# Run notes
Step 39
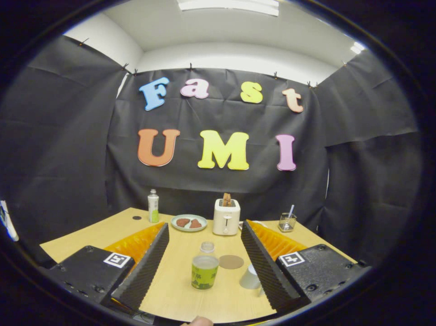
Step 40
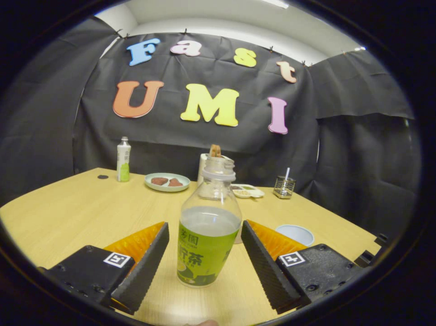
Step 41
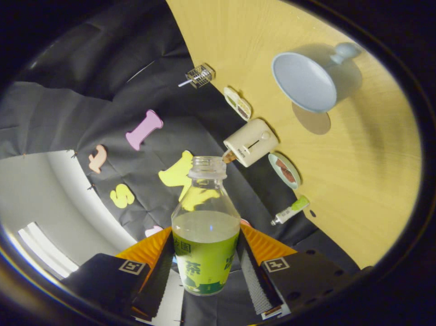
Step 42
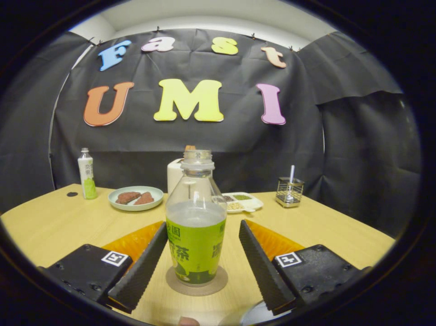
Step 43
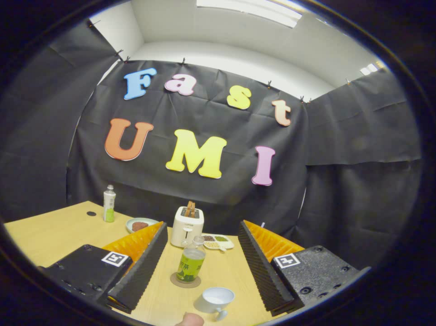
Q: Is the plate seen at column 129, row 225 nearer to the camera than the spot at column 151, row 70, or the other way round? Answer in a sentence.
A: The plate seen at column 129, row 225 is nearer the lens.
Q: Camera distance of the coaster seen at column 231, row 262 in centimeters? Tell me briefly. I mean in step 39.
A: Maybe 39.9 centimeters.
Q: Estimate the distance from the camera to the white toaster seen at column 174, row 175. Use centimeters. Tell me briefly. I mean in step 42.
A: Close to 35.5 centimeters.
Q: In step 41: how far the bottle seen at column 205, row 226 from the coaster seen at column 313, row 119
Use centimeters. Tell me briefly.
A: Close to 35.1 centimeters.
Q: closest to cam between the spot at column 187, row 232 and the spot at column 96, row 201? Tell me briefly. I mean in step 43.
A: The spot at column 187, row 232 is nearer.
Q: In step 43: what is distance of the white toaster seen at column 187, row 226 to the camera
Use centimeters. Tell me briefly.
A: Somewhere near 52.9 centimeters.
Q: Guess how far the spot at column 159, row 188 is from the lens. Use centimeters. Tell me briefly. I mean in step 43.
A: Its depth is about 81.2 centimeters.
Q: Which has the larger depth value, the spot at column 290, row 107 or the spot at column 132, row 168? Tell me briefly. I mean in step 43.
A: That would be the spot at column 290, row 107.
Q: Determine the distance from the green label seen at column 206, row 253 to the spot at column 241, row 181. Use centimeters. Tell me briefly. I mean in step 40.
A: roughly 81.3 centimeters
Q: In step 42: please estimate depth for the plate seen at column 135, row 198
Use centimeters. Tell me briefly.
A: Looks like 45.5 centimeters.
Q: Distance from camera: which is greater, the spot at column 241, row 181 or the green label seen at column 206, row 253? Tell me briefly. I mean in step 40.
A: The spot at column 241, row 181, by depth.
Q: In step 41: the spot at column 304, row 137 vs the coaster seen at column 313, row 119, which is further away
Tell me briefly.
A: The spot at column 304, row 137 lies farther out.
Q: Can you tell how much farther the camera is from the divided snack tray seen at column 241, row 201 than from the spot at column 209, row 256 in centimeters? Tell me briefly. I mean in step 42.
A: Estimated 36.9 centimeters.
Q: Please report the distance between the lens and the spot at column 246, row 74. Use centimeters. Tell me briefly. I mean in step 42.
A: Roughly 72.9 centimeters from the viewpoint.
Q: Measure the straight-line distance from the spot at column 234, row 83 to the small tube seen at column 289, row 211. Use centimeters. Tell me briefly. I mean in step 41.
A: approx 70.4 centimeters
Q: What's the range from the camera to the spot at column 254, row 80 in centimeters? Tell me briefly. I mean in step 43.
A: About 111.6 centimeters from the camera.
